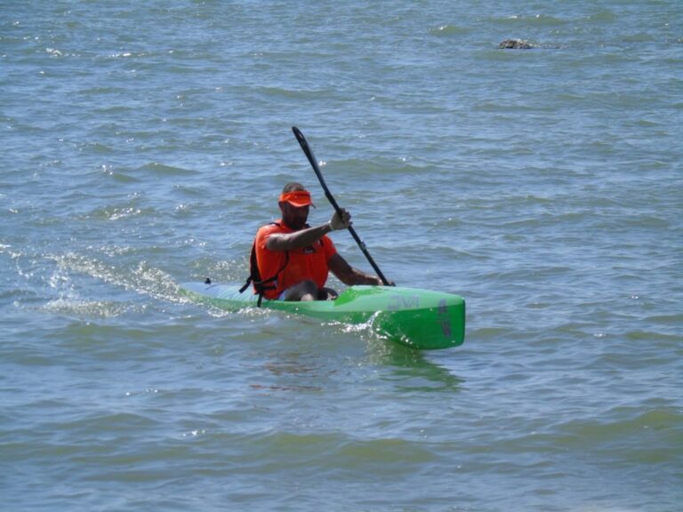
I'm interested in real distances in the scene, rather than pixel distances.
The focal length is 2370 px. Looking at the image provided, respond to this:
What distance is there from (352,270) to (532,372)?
2.49 meters

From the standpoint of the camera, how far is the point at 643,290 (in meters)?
16.8

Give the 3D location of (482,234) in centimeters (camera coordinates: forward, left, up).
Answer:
(2042, -121, 19)

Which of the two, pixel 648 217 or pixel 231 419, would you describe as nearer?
pixel 231 419

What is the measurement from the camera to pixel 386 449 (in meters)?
10.9

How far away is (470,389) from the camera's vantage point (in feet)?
41.8

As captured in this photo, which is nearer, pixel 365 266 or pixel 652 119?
pixel 365 266

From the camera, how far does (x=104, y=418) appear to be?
11.7 m

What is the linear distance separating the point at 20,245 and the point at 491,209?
15.1 feet

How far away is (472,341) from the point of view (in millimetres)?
14789

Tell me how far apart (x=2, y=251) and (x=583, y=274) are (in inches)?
189

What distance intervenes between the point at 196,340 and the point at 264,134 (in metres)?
13.3

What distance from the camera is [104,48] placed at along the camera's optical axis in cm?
3766

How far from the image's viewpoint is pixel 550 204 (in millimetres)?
21953

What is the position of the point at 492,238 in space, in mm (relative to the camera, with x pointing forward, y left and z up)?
(20141, -1280, 147)

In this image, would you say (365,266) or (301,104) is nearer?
(365,266)

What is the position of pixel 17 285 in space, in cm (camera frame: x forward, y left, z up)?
(1747, 239, -22)

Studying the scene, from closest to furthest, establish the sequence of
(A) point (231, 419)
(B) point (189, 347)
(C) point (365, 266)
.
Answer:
(A) point (231, 419) < (B) point (189, 347) < (C) point (365, 266)

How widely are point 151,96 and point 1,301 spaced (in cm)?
1562

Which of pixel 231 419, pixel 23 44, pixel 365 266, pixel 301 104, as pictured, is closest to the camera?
pixel 231 419

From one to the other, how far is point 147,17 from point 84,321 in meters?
28.1

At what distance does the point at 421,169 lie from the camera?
24859 millimetres

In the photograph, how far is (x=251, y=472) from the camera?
10.5 metres
